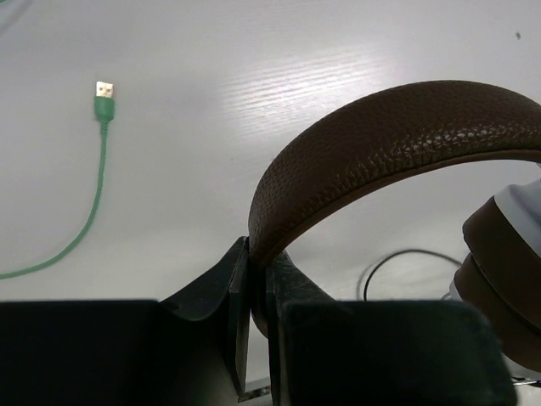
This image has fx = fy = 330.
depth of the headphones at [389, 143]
About 9.0 cm
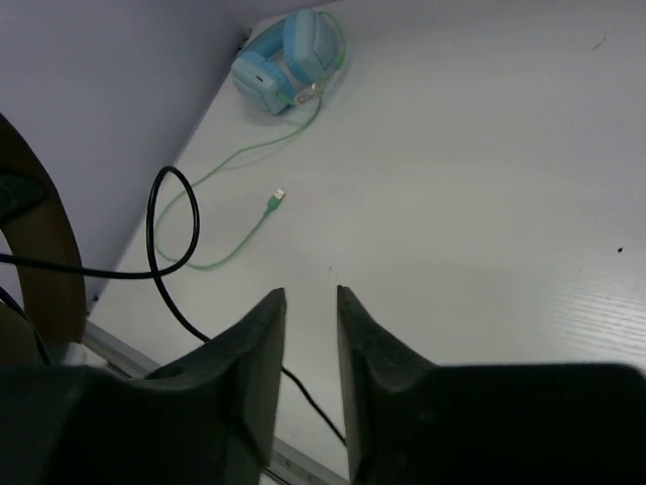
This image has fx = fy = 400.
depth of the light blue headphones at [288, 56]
About 57.7 cm
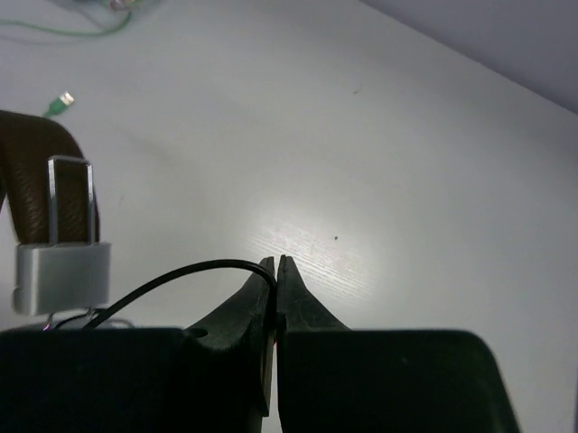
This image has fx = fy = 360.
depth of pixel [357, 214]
About 49.9 cm
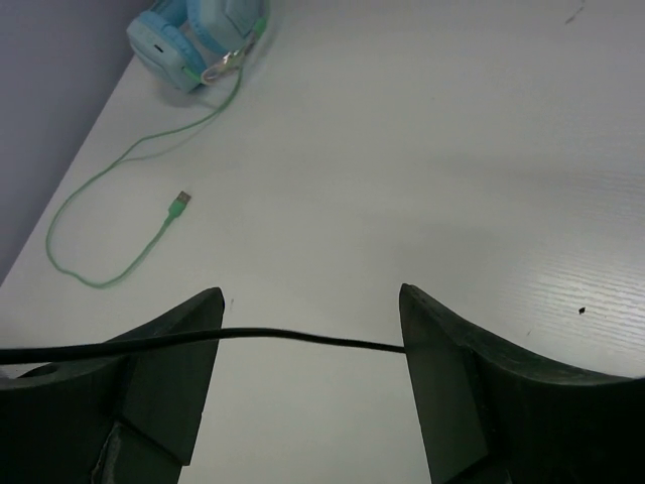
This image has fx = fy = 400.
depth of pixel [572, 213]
About 26.7 cm
